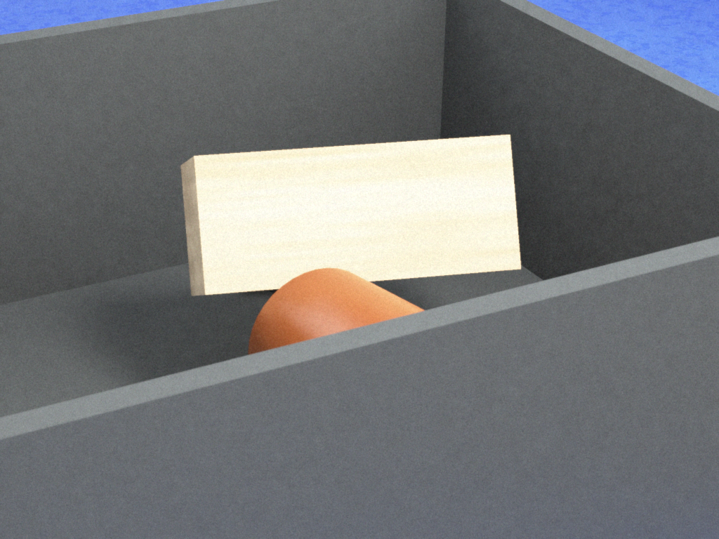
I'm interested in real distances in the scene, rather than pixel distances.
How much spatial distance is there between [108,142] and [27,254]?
0.194 ft

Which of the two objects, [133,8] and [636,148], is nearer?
[636,148]

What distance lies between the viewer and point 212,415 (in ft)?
1.748

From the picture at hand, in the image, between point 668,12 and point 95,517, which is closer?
point 95,517

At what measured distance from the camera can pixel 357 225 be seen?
720 mm

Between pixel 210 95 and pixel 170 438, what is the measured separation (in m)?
0.329

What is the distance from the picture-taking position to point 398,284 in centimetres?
84.8

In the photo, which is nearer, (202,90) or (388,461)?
(388,461)

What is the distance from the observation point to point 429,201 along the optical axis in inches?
28.57

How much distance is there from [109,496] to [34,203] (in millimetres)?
306

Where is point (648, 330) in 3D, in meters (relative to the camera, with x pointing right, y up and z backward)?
(0.092, -0.020, -0.609)

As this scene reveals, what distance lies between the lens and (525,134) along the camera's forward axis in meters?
0.843

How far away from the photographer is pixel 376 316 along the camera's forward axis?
0.661 m

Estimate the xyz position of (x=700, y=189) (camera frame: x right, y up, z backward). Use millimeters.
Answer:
(133, 31, -744)

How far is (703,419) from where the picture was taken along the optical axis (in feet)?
2.098

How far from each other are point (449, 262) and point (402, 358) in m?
0.170

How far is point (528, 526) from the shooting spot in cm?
61.7
